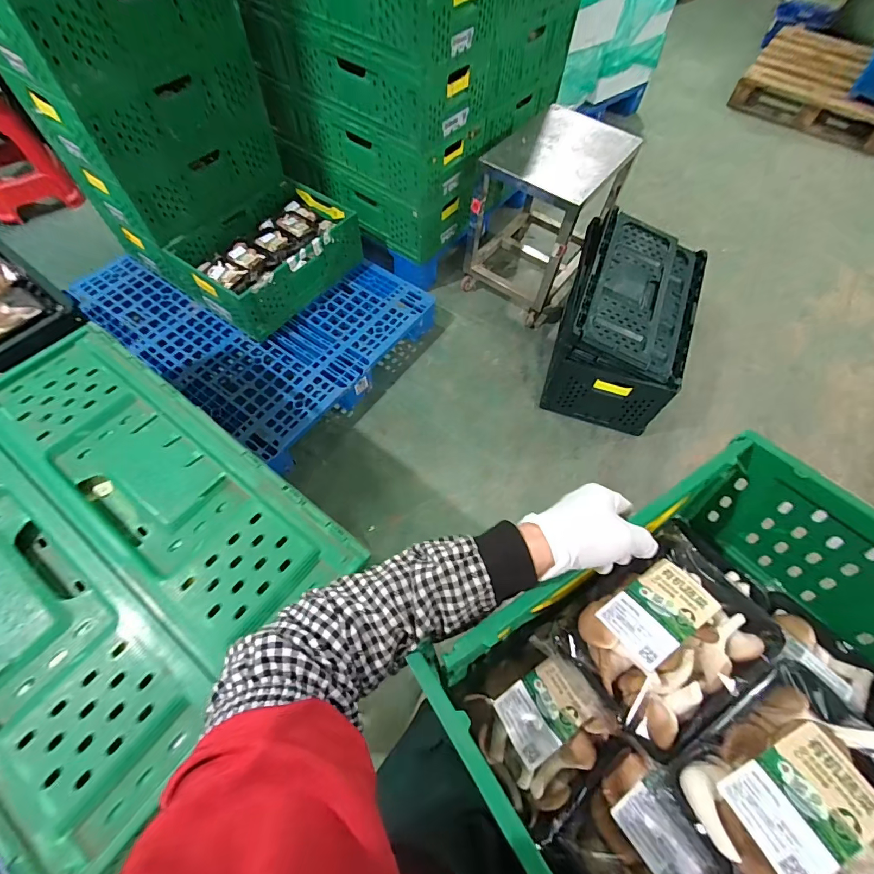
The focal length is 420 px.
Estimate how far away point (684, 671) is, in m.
0.331
